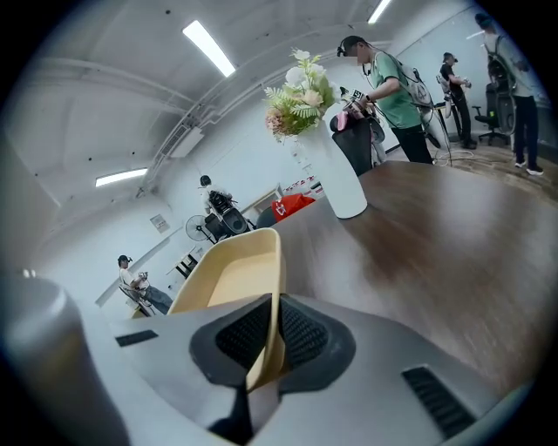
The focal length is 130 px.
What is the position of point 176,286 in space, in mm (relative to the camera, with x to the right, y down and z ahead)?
(-2716, 1519, 2823)

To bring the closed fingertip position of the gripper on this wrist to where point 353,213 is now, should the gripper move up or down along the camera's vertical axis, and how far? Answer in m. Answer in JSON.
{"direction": "up", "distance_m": 0.091}

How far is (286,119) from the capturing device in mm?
204

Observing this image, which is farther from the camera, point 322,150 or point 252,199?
point 252,199

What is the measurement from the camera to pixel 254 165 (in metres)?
2.96

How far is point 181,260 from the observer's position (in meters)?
2.45

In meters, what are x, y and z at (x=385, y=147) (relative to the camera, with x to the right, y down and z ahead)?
(2.599, -1.982, 2.361)

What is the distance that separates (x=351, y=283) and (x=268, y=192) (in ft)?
7.77

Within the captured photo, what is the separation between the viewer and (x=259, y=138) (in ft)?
8.83

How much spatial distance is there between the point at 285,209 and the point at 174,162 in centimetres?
419.1

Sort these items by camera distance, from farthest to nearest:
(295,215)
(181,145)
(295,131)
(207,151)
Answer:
1. (207,151)
2. (181,145)
3. (295,215)
4. (295,131)

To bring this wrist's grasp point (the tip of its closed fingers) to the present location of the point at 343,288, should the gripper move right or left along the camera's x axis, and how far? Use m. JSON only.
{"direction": "right", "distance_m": 0.105}

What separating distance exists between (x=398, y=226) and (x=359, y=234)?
78mm

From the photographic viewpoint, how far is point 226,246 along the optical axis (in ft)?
0.56

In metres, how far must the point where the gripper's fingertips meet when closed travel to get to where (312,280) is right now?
0.15

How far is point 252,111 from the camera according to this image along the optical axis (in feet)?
7.93

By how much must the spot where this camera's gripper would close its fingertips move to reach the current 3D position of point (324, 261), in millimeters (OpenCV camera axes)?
(98, 11, 140)

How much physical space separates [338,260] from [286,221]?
1.124ft

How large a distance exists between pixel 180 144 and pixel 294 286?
11.636ft

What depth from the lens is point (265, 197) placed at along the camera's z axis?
2442 millimetres

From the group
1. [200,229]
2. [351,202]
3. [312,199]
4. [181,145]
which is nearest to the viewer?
[351,202]

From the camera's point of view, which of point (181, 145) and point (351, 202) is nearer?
point (351, 202)

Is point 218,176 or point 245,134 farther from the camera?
point 218,176

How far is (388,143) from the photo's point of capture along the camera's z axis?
2.32 meters

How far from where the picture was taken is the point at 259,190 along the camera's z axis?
3.20m

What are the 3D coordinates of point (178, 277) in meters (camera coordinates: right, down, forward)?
(-2.744, 1.323, 2.971)

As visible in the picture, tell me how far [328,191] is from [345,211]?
66 mm
